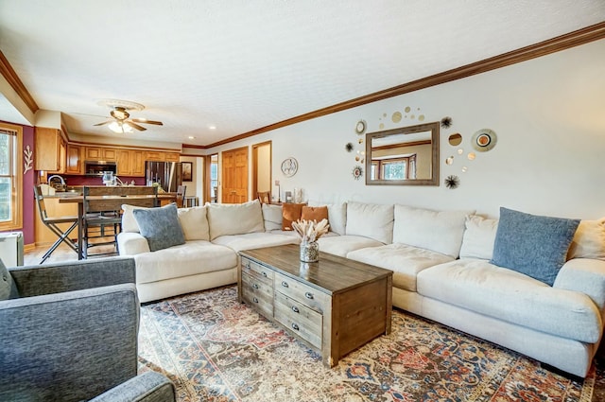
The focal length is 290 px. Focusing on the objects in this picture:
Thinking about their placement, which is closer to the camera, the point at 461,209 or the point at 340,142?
the point at 461,209

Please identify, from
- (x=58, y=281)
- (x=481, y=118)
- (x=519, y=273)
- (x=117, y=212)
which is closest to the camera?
(x=58, y=281)

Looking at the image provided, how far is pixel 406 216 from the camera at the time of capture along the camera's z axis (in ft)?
11.2

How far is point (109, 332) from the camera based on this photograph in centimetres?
110

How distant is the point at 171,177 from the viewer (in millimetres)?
7648

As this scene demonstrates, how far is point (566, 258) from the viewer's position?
87.0 inches

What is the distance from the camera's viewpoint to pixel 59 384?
39.9 inches

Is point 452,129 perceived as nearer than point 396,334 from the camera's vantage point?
No

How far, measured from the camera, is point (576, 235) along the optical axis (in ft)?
7.35

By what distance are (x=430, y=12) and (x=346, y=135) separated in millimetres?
2446

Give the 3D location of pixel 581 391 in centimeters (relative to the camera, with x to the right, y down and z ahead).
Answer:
(161, 109, 168)

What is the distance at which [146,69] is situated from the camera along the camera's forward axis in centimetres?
316

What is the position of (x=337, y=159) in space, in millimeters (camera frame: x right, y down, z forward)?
(571, -670, 4707)

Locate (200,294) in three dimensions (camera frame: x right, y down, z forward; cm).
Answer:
(-106, 98, 305)

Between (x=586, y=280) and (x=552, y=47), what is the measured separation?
2.04 metres

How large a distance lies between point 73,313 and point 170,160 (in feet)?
25.9

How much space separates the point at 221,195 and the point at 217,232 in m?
4.53

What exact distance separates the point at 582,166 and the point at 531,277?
115 centimetres

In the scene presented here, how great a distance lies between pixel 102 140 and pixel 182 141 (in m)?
1.88

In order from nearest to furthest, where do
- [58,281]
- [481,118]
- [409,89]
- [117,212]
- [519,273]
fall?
[58,281], [519,273], [481,118], [409,89], [117,212]

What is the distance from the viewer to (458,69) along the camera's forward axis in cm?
313

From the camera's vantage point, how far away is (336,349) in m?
1.85

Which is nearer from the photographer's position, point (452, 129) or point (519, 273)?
point (519, 273)
